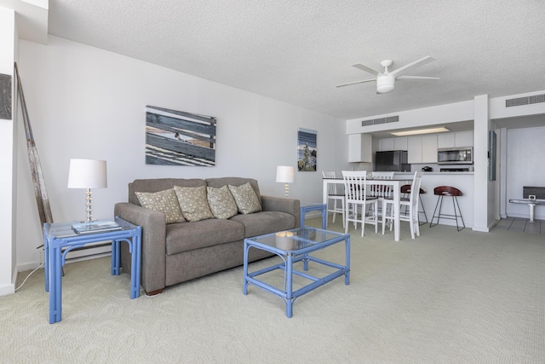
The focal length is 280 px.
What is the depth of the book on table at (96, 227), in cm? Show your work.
Opposite edges: (72, 229), (118, 224)
True span ≈ 35.4 cm
Span in pixels = √((118 − 72)² + (229 − 224)²) = 46 px
Depth = focal length × true span ÷ span in pixels = 280 × 35.4 ÷ 46 = 215.5 cm
